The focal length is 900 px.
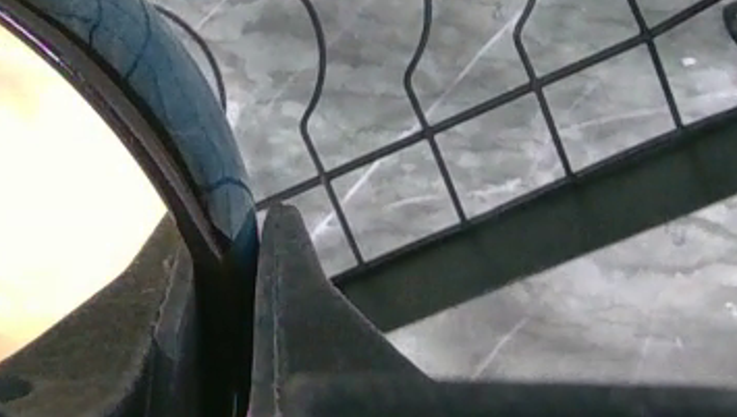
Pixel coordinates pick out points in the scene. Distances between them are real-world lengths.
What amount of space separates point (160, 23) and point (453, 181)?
0.657 ft

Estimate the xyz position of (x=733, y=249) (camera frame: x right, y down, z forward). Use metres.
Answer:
(0.122, 0.013, 0.320)

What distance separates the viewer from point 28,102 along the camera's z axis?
0.502 ft

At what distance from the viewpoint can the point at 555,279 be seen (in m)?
0.324

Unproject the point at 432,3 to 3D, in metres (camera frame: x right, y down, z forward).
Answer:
(0.020, -0.066, 0.289)

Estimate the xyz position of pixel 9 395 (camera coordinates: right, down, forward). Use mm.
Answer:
(-29, 15, 71)

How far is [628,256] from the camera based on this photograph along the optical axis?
32.0 cm

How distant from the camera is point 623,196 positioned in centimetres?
30.3

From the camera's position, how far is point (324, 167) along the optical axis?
31.1cm

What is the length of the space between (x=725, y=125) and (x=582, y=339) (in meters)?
0.091

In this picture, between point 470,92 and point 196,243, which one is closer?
point 196,243

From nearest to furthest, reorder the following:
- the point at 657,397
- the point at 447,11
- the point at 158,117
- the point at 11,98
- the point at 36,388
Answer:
the point at 657,397
the point at 36,388
the point at 158,117
the point at 11,98
the point at 447,11

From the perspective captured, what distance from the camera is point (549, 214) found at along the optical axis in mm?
314

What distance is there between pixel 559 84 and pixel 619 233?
53mm

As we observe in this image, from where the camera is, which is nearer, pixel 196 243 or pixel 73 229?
pixel 196 243

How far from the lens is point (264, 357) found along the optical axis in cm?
8.5

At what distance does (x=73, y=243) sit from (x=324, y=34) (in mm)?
152

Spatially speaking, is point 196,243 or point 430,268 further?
point 430,268

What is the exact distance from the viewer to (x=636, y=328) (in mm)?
329

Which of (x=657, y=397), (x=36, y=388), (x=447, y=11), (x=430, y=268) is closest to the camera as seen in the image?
(x=657, y=397)

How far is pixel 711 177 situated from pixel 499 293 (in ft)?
0.278

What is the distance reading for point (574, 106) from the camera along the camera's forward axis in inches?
11.98
